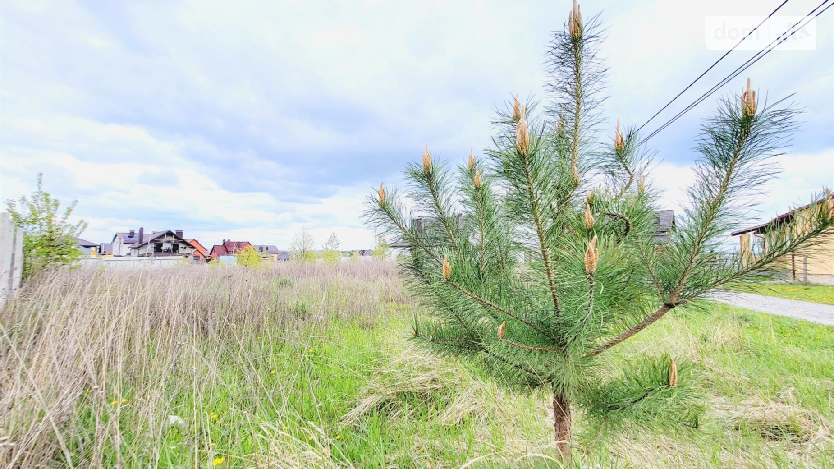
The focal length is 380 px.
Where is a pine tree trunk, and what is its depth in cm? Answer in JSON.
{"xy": [562, 425], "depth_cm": 195.6}
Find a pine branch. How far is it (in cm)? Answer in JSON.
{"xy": [540, 233], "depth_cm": 157.4}
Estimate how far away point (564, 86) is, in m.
2.024
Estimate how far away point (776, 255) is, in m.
1.473
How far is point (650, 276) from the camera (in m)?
1.641
